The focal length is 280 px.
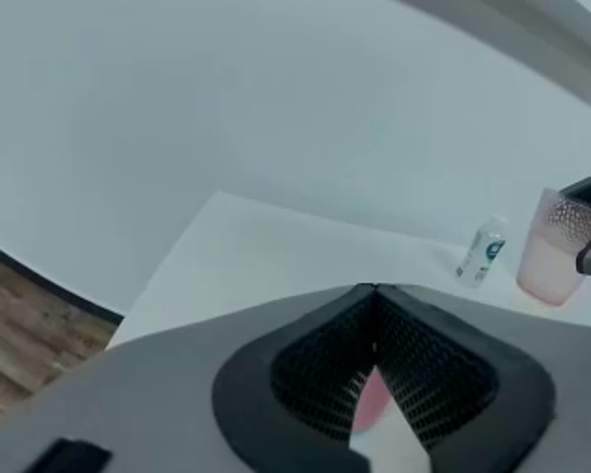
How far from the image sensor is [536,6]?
36.2 cm

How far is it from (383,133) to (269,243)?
37.6 cm

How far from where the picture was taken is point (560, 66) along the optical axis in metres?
0.457

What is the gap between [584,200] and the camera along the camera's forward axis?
0.199 metres

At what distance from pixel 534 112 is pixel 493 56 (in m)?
0.218

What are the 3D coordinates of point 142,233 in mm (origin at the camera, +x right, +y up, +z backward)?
(-470, -9, -879)

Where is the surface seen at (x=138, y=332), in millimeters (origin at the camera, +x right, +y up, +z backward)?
(-205, -131, -375)

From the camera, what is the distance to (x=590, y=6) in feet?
0.863

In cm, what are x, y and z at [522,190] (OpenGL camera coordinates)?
(68.4, 10.1, -67.3)

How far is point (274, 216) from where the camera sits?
2.348ft

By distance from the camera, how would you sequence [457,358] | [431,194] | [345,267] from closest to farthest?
[457,358]
[345,267]
[431,194]

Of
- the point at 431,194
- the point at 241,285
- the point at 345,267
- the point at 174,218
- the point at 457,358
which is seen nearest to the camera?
the point at 457,358

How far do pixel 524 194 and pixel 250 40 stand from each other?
905 millimetres

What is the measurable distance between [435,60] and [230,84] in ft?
1.678

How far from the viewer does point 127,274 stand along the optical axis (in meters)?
0.979

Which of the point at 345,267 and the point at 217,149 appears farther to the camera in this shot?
the point at 217,149

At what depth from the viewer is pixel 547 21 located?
15.34 inches

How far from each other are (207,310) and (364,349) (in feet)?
1.207

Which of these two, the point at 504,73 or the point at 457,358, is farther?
the point at 504,73

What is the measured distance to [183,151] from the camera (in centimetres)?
72.4

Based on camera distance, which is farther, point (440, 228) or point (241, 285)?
point (440, 228)

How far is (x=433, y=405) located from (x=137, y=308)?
41.5 centimetres

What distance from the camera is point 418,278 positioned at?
2.026ft
